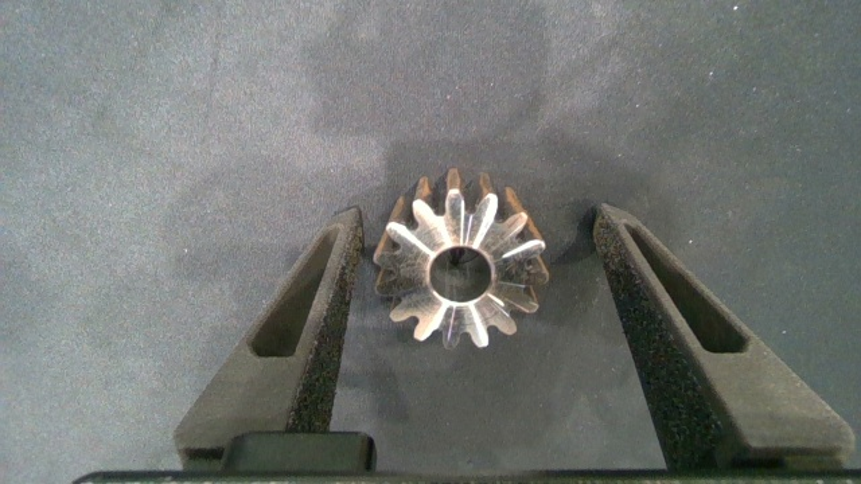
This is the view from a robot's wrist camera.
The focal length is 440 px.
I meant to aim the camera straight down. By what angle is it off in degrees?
22
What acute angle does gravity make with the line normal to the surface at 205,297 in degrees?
0
